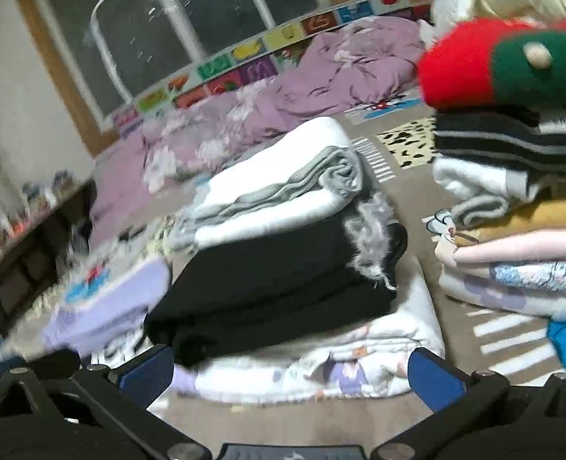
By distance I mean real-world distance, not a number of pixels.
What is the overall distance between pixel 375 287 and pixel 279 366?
0.095 meters

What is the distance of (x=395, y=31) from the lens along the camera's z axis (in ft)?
3.671

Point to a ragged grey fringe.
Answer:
(373, 238)

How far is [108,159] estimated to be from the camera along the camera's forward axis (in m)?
1.692

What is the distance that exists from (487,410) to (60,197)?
1.951m

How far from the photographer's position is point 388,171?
1.878 feet

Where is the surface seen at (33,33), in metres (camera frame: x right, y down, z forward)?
(-1.357, -1.113, 1.380)

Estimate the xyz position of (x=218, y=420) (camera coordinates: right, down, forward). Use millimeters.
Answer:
(-57, 162, 274)

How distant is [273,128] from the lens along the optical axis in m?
1.220

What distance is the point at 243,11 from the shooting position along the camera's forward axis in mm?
1374

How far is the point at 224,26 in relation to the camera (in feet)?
4.638

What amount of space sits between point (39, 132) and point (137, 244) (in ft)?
4.677

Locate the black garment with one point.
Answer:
(276, 286)

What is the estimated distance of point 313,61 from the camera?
1336mm

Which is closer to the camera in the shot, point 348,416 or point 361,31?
point 348,416

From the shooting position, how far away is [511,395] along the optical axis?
0.220 feet

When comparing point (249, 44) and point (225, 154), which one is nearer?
point (225, 154)

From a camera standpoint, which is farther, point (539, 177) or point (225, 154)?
point (225, 154)

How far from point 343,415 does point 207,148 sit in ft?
3.879
